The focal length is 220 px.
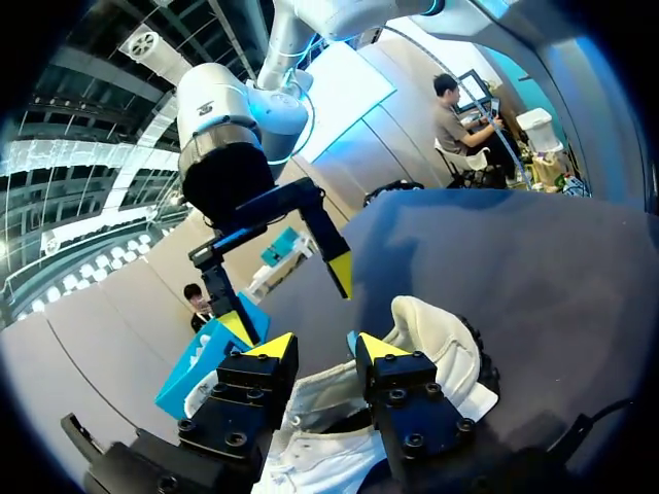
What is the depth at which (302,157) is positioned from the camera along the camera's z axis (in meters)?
2.056

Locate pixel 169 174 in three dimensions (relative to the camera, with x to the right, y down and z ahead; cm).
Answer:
(-455.6, -224.8, 476.9)

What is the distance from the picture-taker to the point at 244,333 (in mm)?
159

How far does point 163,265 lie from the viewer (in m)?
1.999

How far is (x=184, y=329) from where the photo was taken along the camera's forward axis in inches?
72.40

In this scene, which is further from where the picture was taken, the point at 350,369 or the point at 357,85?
the point at 357,85

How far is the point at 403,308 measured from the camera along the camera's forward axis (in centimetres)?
12.5

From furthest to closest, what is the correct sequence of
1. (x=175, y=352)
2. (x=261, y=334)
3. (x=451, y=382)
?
(x=175, y=352) → (x=261, y=334) → (x=451, y=382)

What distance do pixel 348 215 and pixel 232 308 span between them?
2.167 m

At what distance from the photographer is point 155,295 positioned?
5.754 ft

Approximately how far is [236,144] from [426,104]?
92.62 inches

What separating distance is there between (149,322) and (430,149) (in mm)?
3247

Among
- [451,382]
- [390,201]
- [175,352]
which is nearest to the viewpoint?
[451,382]

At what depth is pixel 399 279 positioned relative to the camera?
36.3cm

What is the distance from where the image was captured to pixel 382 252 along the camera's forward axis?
49.0 cm

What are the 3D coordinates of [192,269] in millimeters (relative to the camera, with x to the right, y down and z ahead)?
(-1613, 200, 2235)

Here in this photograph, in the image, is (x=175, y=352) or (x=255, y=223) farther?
(x=175, y=352)

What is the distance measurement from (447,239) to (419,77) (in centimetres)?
230.5

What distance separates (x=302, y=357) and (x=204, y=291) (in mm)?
2365

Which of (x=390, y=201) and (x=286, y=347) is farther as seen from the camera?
(x=390, y=201)

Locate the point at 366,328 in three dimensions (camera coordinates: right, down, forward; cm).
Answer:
(6.1, 12.0, 32.4)

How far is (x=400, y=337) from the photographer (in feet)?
0.478

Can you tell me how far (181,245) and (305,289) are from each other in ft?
7.542
